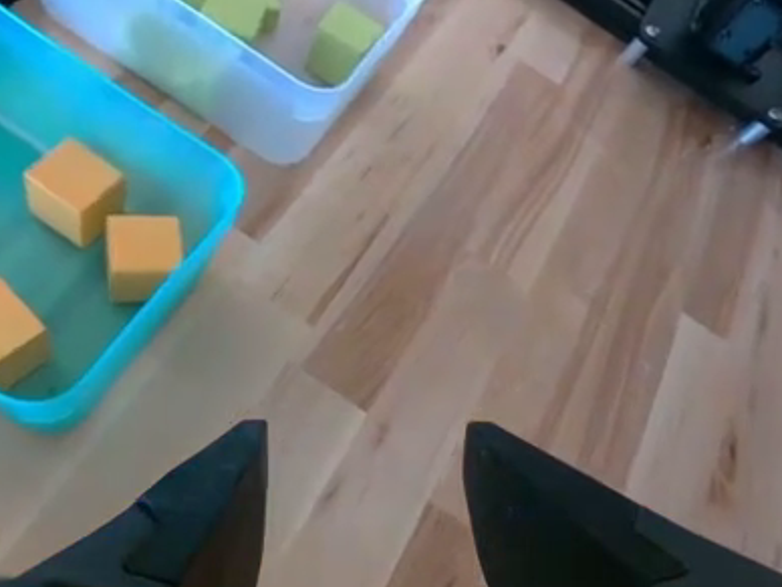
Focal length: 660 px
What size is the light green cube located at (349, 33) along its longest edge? I make the light green cube located at (349, 33) about 0.044 metres.
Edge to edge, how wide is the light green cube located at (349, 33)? Around 0.028 metres across.
